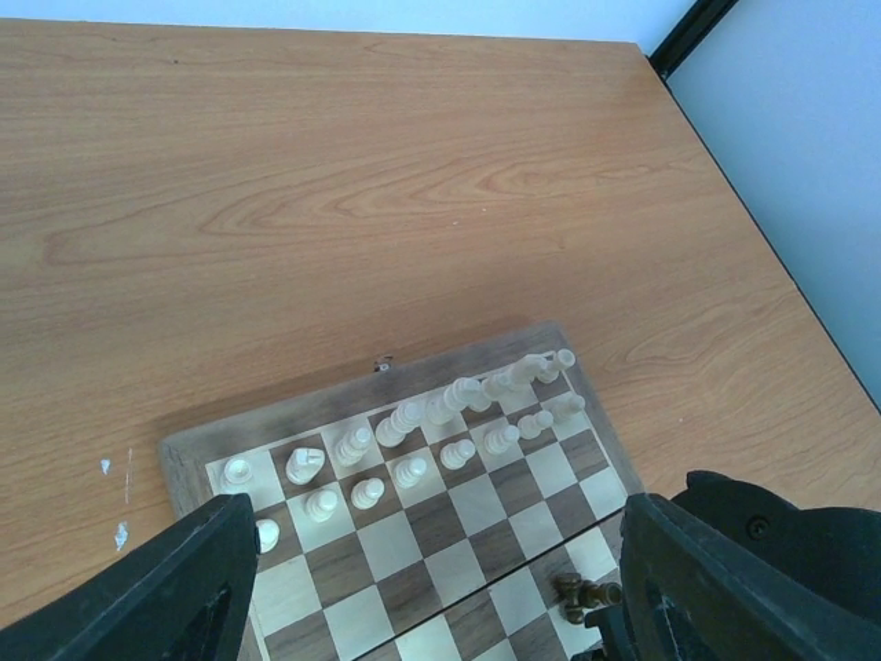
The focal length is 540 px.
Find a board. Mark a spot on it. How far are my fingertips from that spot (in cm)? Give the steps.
Where the fingertips would meet: at (439, 527), depth ≈ 9.5 cm
Board: at (350, 584), depth ≈ 28.8 cm
Ahead = object depth − fingertip depth = 28.8 − 9.5 = 19.3 cm
Right of the fingertips ≈ -4.7 cm
Down from the fingertips ≈ 10.1 cm
Total distance = √(ahead² + right² + down²) = √(19.3² + (-4.7)² + 10.1²) = 22.3 cm
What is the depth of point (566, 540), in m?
0.347
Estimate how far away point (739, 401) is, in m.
0.494
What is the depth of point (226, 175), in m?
0.397
